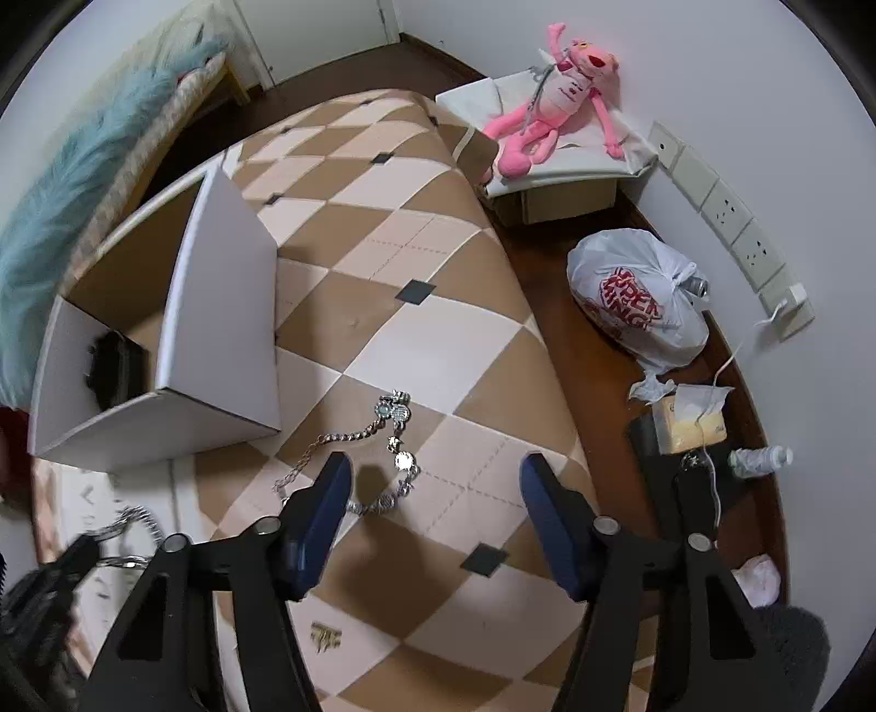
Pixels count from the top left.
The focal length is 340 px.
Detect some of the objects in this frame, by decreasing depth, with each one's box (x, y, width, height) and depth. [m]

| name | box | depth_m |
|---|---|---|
| black object | [627, 409, 120, 132] | 0.444 |
| white plastic bag | [567, 228, 141, 146] | 0.429 |
| white wall socket | [648, 122, 36, 49] | 0.406 |
| black object | [395, 279, 40, 26] | 0.156 |
| silver chain | [273, 391, 148, 125] | 0.139 |
| black object | [460, 543, 48, 34] | 0.114 |

